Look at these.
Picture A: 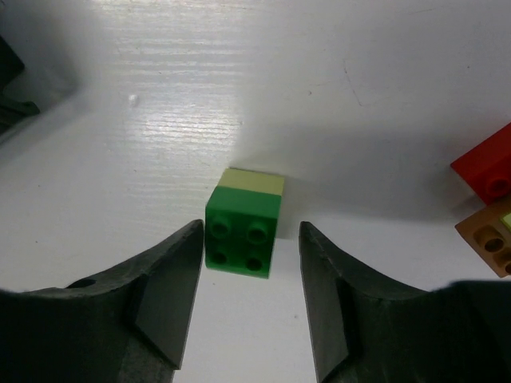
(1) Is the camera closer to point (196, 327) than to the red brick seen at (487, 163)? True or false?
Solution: False.
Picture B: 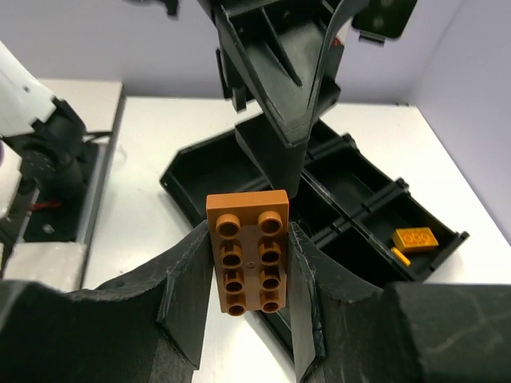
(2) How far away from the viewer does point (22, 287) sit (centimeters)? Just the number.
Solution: 3.6
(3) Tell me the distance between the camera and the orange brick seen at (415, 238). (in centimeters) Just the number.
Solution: 50.9
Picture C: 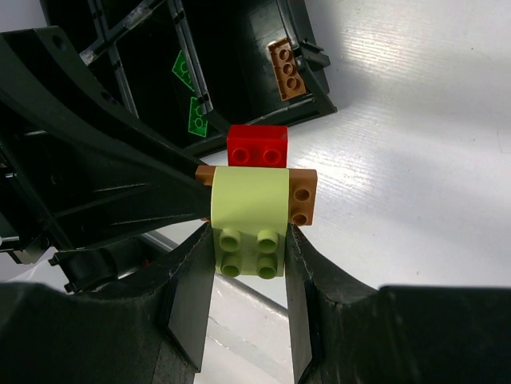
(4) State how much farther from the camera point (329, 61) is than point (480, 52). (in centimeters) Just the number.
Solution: 6.1
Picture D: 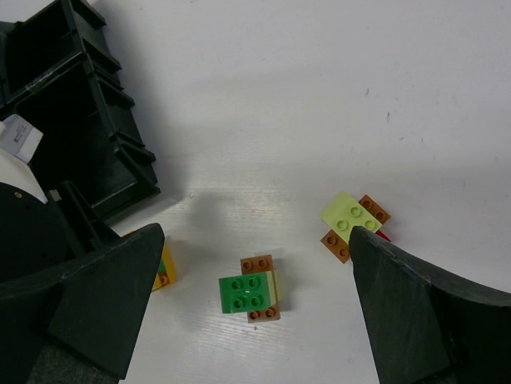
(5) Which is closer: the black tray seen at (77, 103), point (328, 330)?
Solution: point (328, 330)
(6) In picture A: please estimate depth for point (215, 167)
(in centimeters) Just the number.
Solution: 16.9
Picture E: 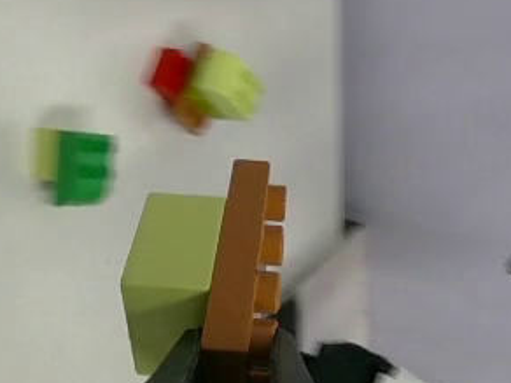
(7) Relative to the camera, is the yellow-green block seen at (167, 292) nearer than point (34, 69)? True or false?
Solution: True.
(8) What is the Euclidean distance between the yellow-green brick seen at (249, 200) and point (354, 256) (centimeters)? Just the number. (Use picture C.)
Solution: 27.4
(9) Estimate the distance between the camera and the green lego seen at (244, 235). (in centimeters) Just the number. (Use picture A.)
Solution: 13.8
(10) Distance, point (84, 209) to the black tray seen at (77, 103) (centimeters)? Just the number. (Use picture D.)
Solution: 24.0
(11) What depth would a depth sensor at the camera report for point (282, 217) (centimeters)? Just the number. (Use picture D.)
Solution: 36.1
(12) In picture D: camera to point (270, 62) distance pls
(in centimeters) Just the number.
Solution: 40.0
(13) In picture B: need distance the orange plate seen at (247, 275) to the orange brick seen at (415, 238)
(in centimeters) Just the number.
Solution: 45.0
